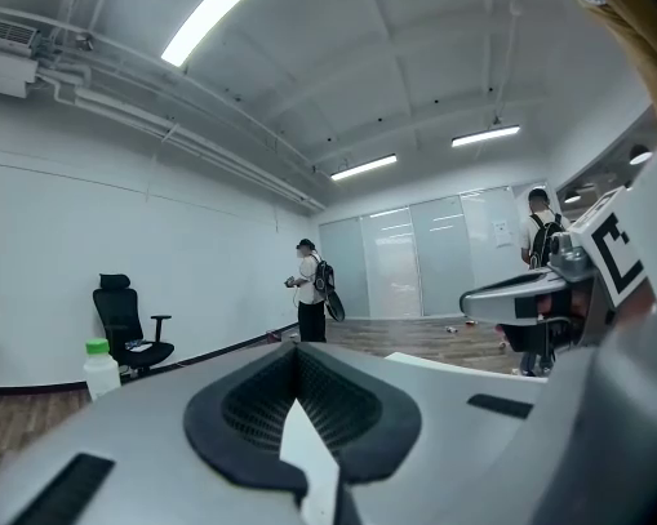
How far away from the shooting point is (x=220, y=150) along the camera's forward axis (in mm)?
1998

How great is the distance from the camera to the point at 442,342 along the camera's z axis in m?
2.579

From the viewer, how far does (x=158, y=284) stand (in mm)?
1681

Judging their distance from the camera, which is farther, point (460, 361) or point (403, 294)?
point (403, 294)

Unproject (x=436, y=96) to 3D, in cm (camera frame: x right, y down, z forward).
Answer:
(199.9, -279.2, 256.3)

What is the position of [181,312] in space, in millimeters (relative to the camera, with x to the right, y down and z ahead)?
(-1751, 645, 1911)

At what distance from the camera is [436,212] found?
3887mm

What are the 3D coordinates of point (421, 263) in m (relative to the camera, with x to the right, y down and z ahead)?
(1.966, 0.039, 4.029)

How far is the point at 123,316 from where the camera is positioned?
3.877ft

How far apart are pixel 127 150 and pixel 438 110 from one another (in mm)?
4718

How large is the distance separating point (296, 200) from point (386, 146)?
229.1cm

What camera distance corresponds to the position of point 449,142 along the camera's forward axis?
365.6 cm

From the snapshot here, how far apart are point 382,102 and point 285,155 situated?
2.022 meters

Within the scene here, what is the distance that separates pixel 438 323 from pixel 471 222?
6.900ft

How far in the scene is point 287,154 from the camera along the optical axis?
136.47 inches

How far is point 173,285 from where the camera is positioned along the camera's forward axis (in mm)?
1856

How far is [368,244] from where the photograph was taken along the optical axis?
4.493 metres

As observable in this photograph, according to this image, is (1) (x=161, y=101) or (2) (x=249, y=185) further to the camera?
(2) (x=249, y=185)

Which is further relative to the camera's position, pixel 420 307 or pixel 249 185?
pixel 420 307

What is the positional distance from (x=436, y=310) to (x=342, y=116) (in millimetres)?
4172

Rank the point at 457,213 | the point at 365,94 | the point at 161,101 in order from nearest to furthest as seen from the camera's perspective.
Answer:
the point at 161,101, the point at 365,94, the point at 457,213

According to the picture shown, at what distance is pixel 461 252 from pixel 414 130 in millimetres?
2564

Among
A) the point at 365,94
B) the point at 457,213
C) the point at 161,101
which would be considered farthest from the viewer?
the point at 457,213
